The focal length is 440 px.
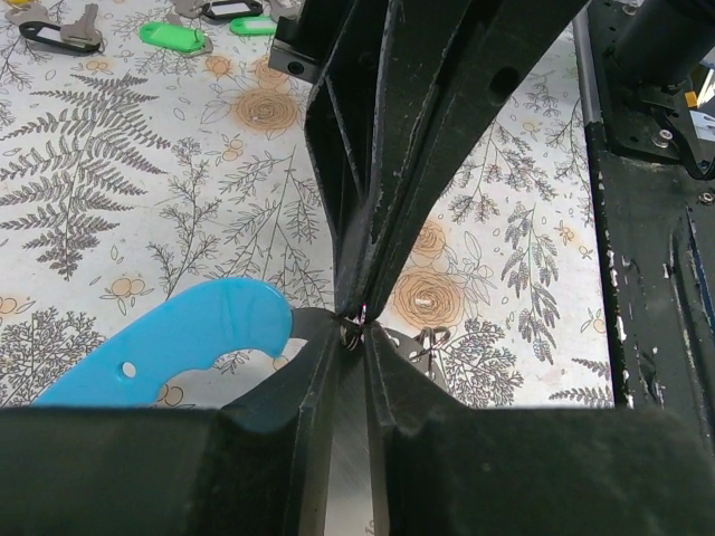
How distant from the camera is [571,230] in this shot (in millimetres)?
282

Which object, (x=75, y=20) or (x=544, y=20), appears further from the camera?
(x=75, y=20)

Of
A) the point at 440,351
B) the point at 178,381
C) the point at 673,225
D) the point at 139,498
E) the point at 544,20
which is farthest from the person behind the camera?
the point at 673,225

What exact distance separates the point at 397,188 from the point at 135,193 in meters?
0.194

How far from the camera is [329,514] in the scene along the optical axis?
0.188 meters

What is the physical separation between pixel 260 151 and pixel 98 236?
0.352ft

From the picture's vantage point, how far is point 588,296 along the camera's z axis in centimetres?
25.9

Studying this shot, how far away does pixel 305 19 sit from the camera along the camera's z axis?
147 mm

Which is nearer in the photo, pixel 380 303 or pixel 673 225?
pixel 380 303

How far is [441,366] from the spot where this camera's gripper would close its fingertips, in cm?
9.5

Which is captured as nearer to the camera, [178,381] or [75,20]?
[178,381]

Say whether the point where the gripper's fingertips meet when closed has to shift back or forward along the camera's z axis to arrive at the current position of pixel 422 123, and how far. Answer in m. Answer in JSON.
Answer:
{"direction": "back", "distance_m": 0.032}

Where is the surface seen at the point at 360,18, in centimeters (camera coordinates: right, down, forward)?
(0.0, -7.4, 12.4)

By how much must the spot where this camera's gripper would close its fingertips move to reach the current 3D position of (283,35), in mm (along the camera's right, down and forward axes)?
(-23, -103, 3)

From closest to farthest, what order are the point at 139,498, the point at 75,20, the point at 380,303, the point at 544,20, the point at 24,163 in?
the point at 139,498
the point at 544,20
the point at 380,303
the point at 24,163
the point at 75,20

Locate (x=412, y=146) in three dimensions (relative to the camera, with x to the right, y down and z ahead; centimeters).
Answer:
(1.4, -3.5, 11.8)

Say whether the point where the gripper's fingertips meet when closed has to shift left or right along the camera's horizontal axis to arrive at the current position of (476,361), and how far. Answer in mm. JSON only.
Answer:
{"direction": "right", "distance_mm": 66}

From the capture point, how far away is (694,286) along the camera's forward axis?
0.271 meters

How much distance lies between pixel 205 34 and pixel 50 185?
0.165 meters

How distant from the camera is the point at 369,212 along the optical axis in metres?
0.124

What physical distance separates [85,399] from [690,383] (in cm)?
29.4

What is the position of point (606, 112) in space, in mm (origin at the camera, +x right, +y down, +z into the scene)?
(192, -126, 335)

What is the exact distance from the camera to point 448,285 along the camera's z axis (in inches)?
9.87

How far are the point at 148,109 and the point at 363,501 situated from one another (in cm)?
26.8

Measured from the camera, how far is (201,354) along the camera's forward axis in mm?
146

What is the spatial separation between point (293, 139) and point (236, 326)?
0.580ft

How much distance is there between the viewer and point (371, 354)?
0.112 meters
